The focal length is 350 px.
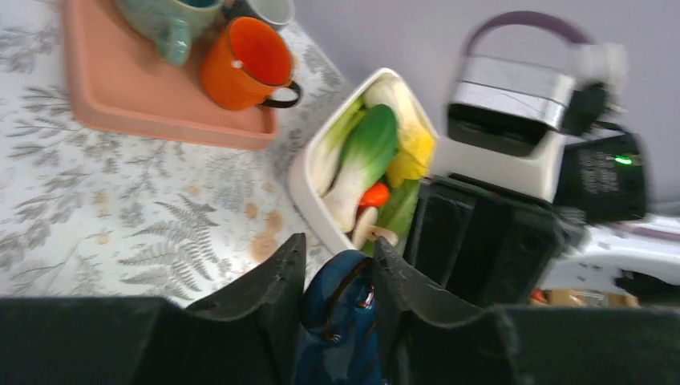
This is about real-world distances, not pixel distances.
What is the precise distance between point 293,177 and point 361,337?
0.39 m

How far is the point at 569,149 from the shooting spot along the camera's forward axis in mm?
213

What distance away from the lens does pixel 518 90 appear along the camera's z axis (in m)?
0.14

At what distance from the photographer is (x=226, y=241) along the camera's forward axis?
43.5 centimetres

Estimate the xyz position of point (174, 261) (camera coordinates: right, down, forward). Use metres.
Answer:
(-0.188, 0.074, 0.386)

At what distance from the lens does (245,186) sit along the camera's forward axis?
18.53 inches

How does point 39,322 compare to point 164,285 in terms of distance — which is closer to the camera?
point 39,322

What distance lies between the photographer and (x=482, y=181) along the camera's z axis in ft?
0.59

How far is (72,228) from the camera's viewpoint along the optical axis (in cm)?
32.9

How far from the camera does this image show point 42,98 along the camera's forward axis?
33.3 centimetres

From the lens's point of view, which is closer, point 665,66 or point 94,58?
point 94,58

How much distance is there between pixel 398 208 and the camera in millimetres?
608

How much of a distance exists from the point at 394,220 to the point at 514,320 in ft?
1.87

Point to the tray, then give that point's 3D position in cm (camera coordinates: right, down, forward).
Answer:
[119, 104], at (-23.7, -9.8, 36.5)

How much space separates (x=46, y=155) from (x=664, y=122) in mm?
906

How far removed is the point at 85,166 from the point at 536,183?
398 mm

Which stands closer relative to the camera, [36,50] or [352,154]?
[36,50]

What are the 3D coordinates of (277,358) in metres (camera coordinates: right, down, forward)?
(-0.014, 0.035, 0.075)
